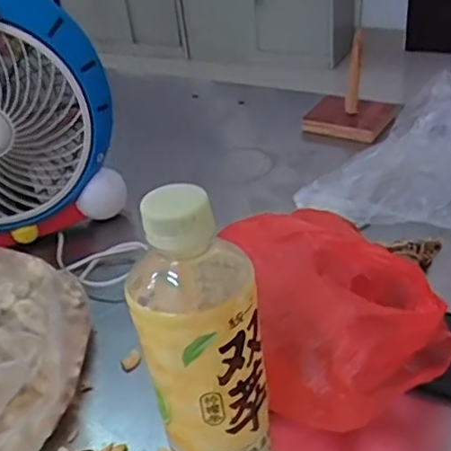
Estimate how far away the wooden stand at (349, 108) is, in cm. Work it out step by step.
Endpoints: (362, 30), (302, 130)
Actual size ≈ 15.2 cm
Apparent size = √((362 − 302)² + (130 − 30)²) = 117 px
Focal length ≈ 590 px
Depth = focal length × actual size ÷ apparent size = 590 × 15.2 ÷ 117 = 76.6 cm
